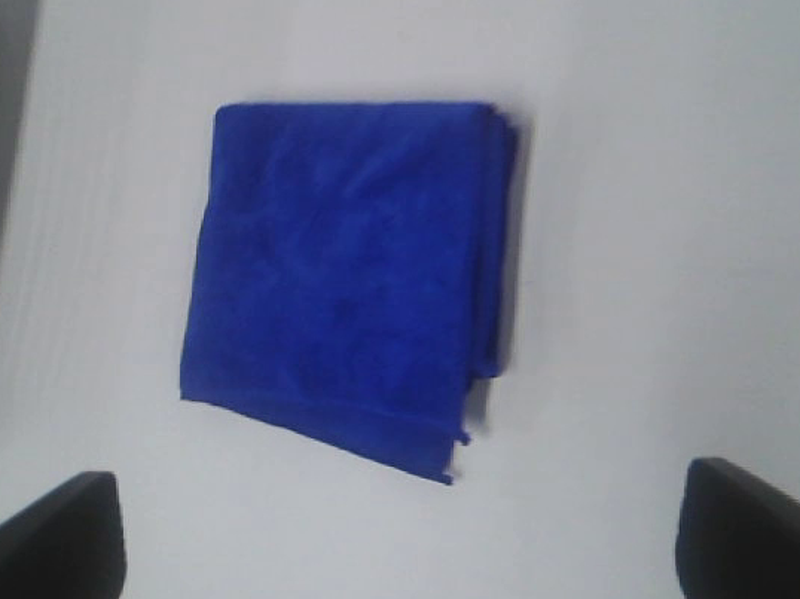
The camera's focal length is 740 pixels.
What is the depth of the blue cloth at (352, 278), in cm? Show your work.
Physical size ≈ 17.1 cm
Edges: (329, 442), (377, 105)
Apparent size = sqrt((377 - 329)^2 + (442 - 105)^2) = 340 px
Distance from the camera = focal length * physical size / apparent size = 740 * 17.1 / 340 = 37.2 cm
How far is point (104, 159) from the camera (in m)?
0.461
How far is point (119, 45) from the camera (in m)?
0.462
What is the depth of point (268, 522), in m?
0.394
